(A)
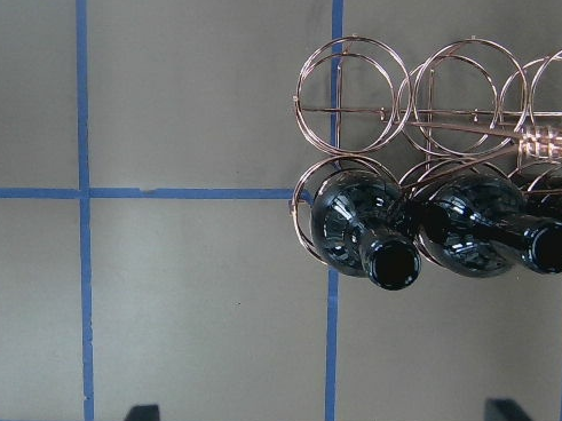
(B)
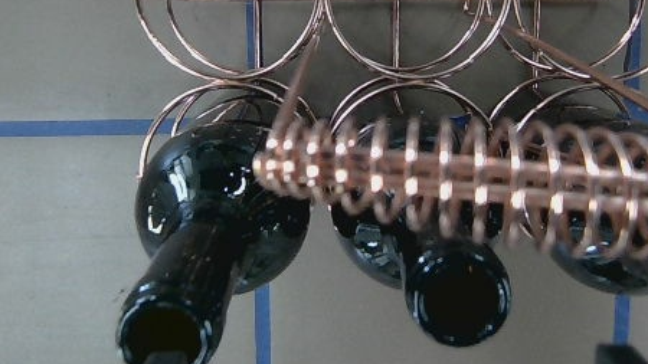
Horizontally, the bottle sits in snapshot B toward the left.
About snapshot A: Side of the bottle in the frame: right.
